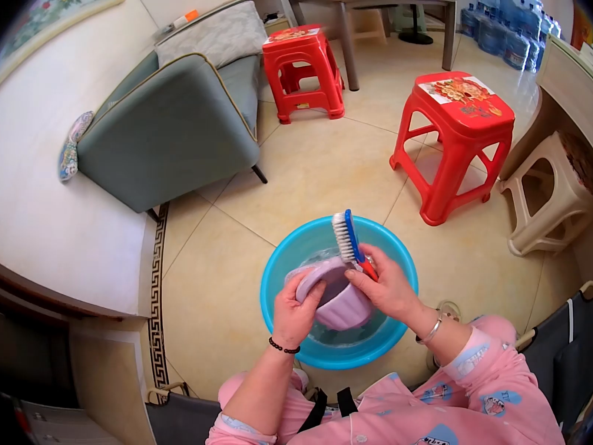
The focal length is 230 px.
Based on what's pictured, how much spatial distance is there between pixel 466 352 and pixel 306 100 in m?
1.23

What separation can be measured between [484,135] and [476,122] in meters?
0.05

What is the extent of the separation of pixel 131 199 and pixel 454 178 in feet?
4.62

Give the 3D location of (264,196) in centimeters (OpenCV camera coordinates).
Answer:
(-15.2, -12.3, 106.7)

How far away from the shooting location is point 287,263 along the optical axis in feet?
1.79

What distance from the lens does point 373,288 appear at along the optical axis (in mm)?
292

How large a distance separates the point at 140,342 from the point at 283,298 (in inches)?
48.05

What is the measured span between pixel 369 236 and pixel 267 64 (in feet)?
3.19

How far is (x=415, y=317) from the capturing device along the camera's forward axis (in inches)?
10.36

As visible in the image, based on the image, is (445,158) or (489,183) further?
(489,183)

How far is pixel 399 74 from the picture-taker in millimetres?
1345

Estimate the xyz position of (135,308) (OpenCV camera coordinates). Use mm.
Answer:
(-840, 442, 912)

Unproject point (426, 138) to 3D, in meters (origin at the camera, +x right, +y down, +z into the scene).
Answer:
(0.651, -0.428, 0.967)

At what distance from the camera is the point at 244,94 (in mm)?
847

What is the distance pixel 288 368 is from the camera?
0.30 metres

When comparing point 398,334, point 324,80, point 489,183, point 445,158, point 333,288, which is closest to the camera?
point 333,288

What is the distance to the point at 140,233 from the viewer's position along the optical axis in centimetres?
107.7

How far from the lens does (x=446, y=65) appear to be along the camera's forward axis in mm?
1114

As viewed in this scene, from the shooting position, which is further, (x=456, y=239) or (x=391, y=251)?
(x=456, y=239)

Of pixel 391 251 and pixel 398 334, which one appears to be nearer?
pixel 398 334

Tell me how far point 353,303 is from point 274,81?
43.94 inches

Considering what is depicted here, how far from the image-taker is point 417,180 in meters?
0.75

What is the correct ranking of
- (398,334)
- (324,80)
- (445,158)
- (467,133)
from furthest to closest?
1. (324,80)
2. (445,158)
3. (467,133)
4. (398,334)
